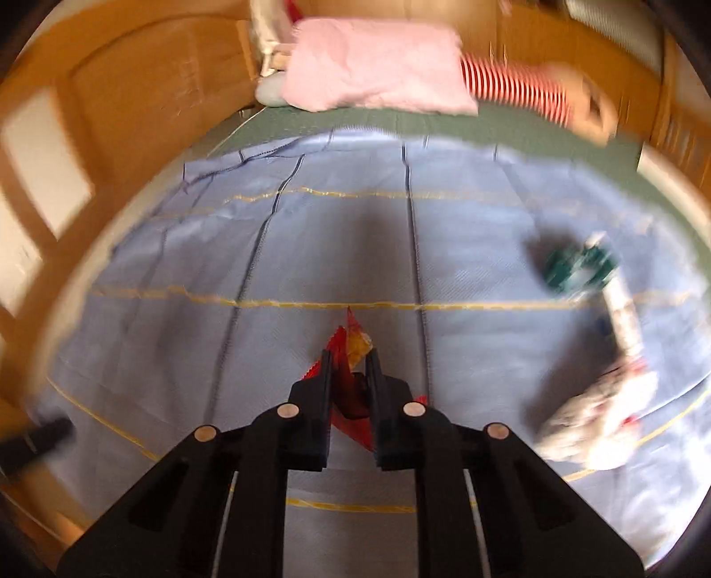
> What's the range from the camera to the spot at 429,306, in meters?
0.220 meters
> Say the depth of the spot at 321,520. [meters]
0.128 meters
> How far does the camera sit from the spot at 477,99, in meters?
0.627 meters
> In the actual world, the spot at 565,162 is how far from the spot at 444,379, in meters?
0.540 meters
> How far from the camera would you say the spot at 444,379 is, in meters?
0.182 meters
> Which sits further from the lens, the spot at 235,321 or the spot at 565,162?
The spot at 565,162
